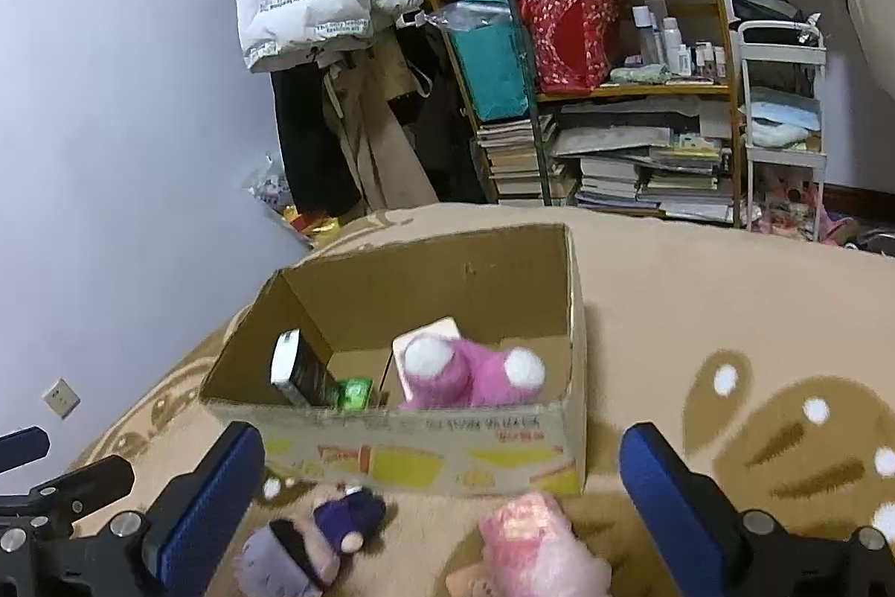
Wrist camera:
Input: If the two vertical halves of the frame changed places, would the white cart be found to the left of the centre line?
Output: yes
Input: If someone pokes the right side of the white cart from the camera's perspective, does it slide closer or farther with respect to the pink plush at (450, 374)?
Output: closer
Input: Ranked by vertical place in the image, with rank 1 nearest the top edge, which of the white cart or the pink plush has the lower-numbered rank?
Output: the white cart
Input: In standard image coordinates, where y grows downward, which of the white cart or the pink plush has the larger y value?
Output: the pink plush
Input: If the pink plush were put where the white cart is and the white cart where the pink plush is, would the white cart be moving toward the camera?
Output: yes
